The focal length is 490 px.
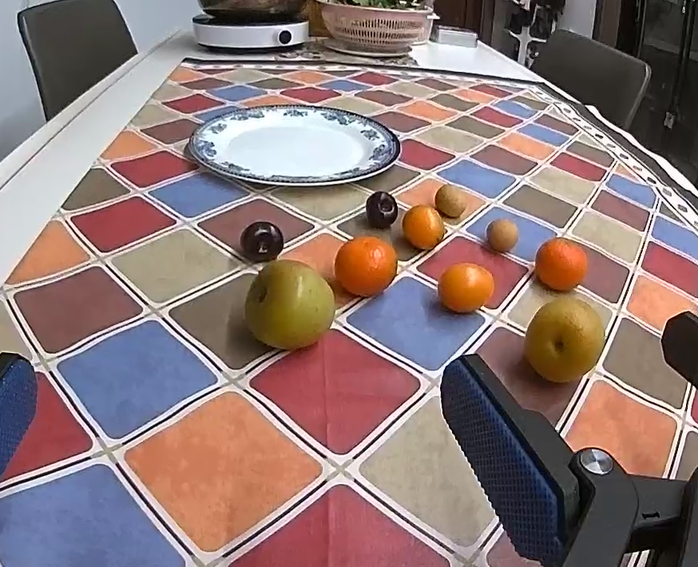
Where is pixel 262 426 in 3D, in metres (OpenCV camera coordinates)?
(-0.039, 0.070, 0.227)

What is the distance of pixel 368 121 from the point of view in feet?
1.776

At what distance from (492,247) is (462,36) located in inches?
38.75

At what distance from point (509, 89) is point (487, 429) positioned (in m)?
0.852

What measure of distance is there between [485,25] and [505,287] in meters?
2.356

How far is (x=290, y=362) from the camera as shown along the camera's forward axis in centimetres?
26.3

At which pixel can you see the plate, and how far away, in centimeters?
(295, 148), 48.9 centimeters

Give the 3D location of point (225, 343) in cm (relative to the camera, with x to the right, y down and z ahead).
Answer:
(-6.8, 3.4, 26.8)

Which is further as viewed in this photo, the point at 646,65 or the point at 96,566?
the point at 646,65

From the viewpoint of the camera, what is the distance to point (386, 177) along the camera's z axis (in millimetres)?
457

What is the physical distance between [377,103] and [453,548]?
579 mm

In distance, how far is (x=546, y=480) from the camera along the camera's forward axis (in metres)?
0.075

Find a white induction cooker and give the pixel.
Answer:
[249,32]

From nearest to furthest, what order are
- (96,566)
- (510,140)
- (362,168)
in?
(96,566)
(362,168)
(510,140)

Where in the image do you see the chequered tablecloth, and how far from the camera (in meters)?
(229, 459), 0.210 meters

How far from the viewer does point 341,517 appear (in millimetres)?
195

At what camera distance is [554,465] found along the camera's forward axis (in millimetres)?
76

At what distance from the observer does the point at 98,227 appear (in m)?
0.342

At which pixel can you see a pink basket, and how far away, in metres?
[374,21], 0.824 metres

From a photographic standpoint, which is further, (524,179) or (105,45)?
(105,45)

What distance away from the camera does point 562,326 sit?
249mm

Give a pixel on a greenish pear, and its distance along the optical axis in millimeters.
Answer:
[289,303], 245 millimeters
